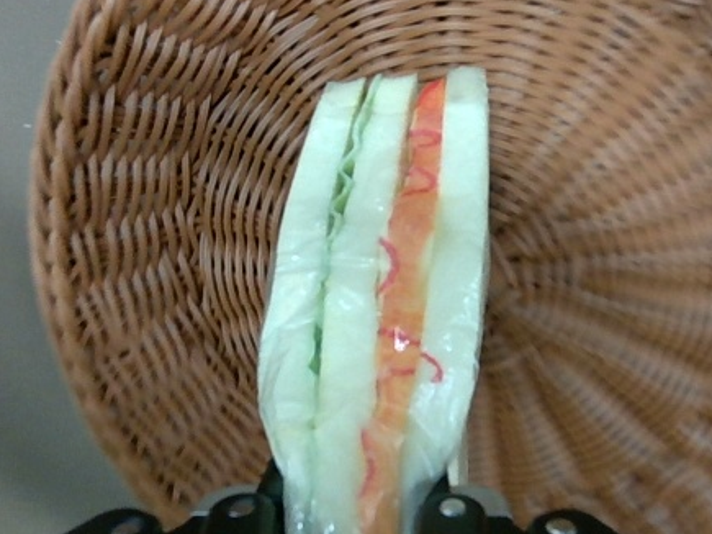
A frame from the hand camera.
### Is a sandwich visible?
yes

